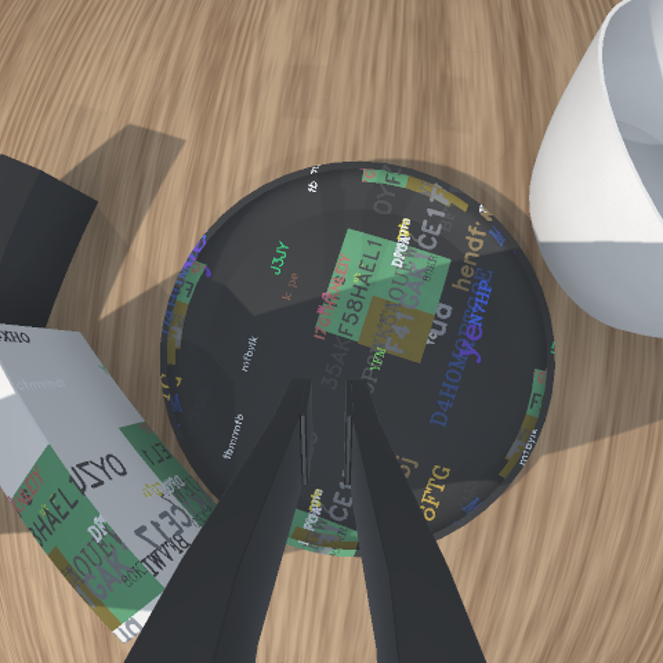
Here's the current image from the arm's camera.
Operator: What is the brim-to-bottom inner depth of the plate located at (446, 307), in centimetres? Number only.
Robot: 1.3
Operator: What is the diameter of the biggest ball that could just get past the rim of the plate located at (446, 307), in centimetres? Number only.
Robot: 17.2
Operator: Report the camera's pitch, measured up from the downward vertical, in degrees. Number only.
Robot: 8
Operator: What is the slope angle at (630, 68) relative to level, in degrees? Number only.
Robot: 86
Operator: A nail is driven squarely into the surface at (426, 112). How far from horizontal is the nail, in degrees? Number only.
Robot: 90
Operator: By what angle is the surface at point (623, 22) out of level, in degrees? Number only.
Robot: 90
